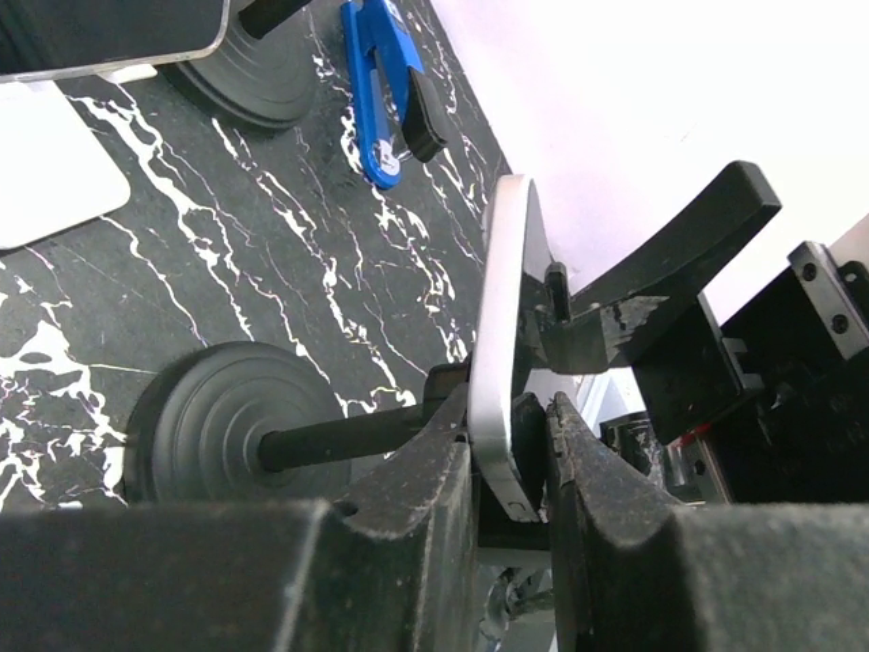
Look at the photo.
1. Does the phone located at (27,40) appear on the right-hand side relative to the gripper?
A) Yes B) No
B
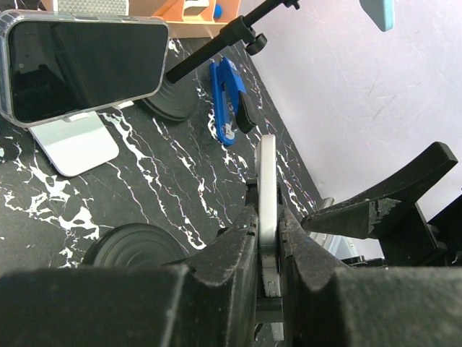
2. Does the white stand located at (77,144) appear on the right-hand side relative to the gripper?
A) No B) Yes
A
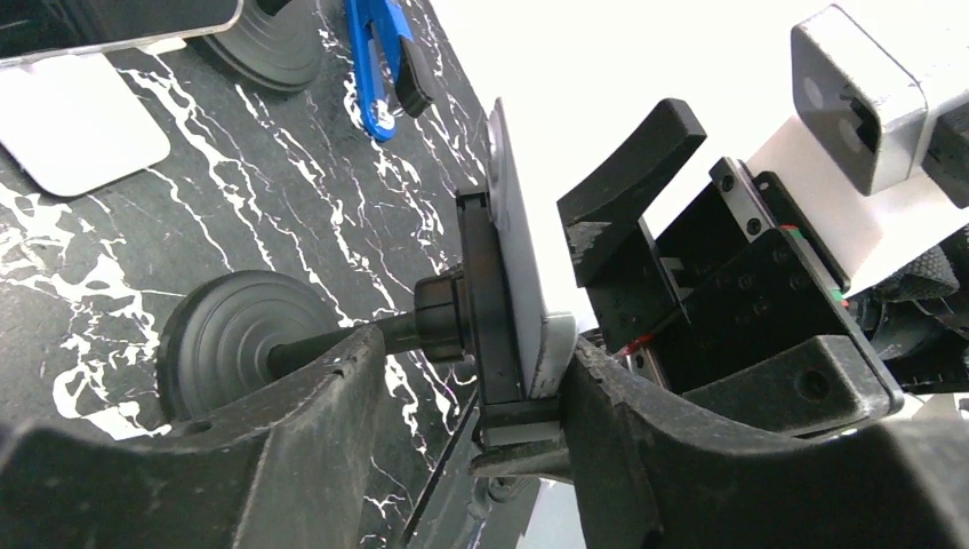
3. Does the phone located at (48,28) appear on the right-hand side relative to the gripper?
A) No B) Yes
A
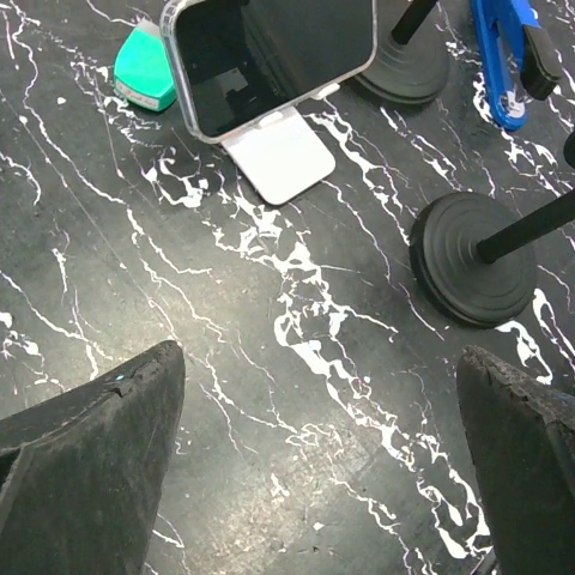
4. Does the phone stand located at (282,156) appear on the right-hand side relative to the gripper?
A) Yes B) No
B
